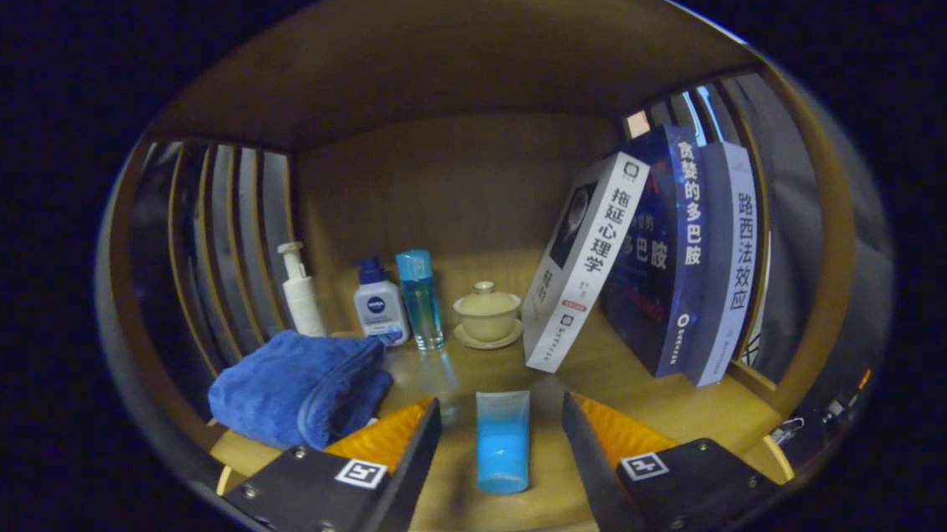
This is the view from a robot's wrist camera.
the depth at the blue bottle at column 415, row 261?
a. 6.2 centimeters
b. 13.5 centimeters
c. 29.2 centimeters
c.
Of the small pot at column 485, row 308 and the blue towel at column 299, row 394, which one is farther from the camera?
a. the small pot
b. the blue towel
a.
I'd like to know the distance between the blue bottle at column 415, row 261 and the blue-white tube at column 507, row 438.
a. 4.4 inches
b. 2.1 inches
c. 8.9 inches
c.
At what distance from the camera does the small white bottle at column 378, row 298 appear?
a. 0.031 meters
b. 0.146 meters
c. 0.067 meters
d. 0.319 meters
d.
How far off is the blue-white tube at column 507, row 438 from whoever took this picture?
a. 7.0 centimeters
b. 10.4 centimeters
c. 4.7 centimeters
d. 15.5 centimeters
d.
